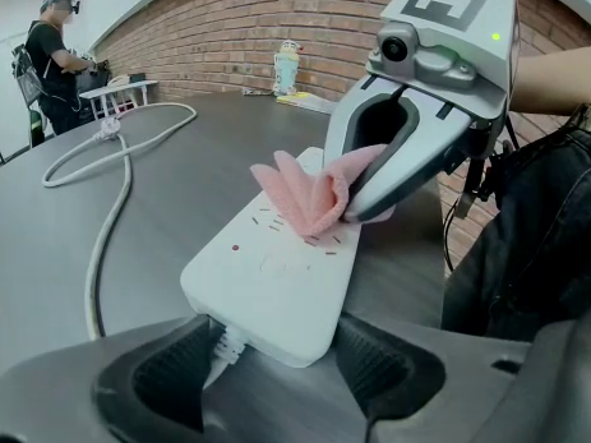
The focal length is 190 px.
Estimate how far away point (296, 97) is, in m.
0.626
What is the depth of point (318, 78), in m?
0.683
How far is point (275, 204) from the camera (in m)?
0.143
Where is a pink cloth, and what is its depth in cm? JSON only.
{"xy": [305, 195], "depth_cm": 12.9}
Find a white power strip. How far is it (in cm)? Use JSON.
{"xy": [275, 276], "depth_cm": 10.2}
